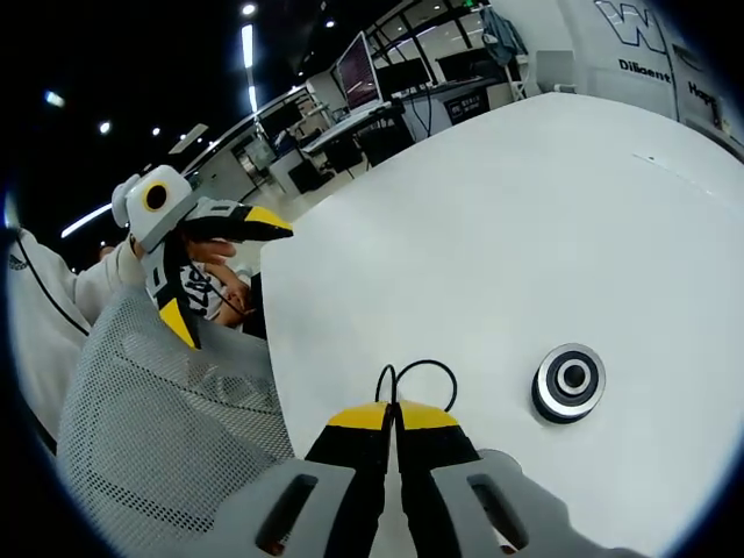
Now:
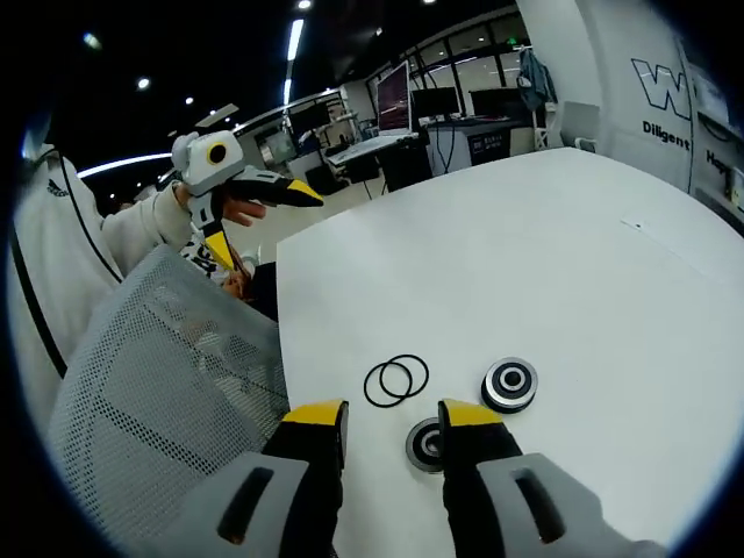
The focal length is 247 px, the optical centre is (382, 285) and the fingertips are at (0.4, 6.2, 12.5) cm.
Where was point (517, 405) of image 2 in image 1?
[582, 412]
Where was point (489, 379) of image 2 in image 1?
[543, 380]
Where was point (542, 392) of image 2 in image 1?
[609, 388]
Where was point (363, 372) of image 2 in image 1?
[372, 391]
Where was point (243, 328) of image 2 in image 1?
[232, 357]
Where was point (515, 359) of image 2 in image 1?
[574, 346]
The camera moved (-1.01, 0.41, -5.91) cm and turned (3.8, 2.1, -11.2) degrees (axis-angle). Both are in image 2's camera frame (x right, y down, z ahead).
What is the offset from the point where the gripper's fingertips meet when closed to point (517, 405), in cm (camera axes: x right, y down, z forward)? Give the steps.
Match in image 1: (582, 412)
Lens distortion: too large to triangulate
Estimated depth ≈ 14.0 cm
Right of the camera ≈ 9.5 cm
Down from the camera ≈ 8.4 cm
Offset = (right, down, depth) - fingertips = (9.5, 8.4, 14.0) - (0.4, 6.2, 12.5) = (9.1, 2.2, 1.5) cm
Would closing now pinch that exact spot? no
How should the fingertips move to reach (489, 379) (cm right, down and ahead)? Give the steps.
Match in image 1: (543, 380)
Lens distortion: too large to triangulate
Estimated depth ≈ 16.1 cm
Right of the camera ≈ 8.0 cm
Down from the camera ≈ 7.0 cm
Offset = (right, down, depth) - fingertips = (8.0, 7.0, 16.1) - (0.4, 6.2, 12.5) = (7.6, 0.8, 3.6) cm
Would closing now pinch that exact spot? no
